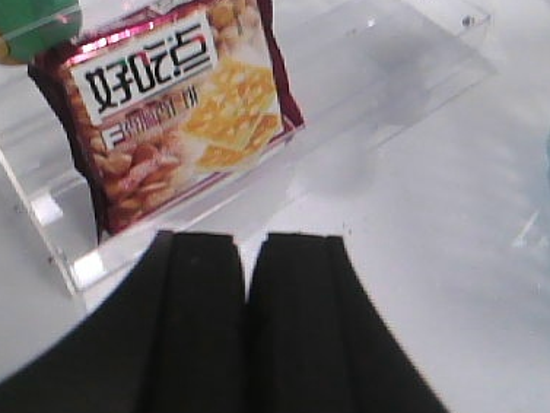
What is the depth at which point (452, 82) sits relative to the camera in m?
0.518

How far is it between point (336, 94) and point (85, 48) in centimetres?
21.3

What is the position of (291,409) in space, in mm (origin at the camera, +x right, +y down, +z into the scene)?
(2, 21, 78)

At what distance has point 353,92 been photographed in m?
0.509

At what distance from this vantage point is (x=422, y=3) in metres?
0.568

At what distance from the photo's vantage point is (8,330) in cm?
39.8

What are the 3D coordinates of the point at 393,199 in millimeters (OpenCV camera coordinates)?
(74, -5, 456)

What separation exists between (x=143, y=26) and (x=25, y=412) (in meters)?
0.312

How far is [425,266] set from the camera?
0.429 meters

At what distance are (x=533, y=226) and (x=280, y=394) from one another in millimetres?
398

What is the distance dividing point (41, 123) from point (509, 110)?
32.6cm

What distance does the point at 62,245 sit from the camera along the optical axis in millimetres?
429

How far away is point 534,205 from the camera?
1.496ft

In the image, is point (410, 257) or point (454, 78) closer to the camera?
point (410, 257)

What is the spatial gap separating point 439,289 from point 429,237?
0.035 metres

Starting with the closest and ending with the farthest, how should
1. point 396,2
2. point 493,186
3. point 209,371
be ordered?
point 209,371, point 493,186, point 396,2

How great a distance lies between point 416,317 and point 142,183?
169 millimetres

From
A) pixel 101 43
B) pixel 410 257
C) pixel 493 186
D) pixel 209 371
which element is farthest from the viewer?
pixel 493 186

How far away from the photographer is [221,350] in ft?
0.287

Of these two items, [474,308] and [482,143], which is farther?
[482,143]

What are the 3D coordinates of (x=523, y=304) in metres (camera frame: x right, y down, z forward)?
(0.138, 0.053, 0.416)

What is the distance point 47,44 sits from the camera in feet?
1.187
